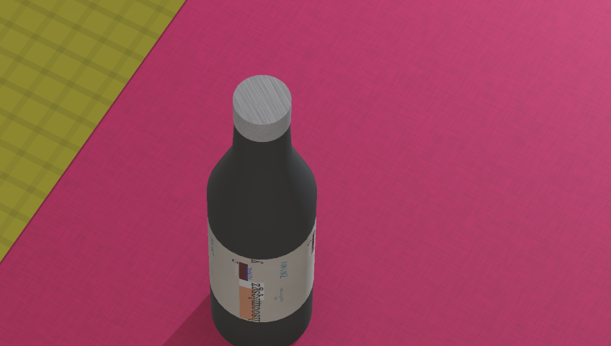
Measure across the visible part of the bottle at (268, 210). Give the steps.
Real size: about 5.8 cm
Edge pixels: (207, 210), (315, 210)
Apparent size = 315 - 207 = 108 px
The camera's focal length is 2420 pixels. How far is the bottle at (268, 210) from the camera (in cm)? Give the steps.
Distance = focal length * real size / apparent size = 2420 * 5.8 / 108 = 130.0 cm
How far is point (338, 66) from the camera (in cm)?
151.9
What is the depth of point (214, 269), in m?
1.361
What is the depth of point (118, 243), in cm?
145.2
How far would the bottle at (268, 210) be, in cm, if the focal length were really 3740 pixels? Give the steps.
Distance = focal length * real size / apparent size = 3740 * 5.8 / 108 = 200.9 cm
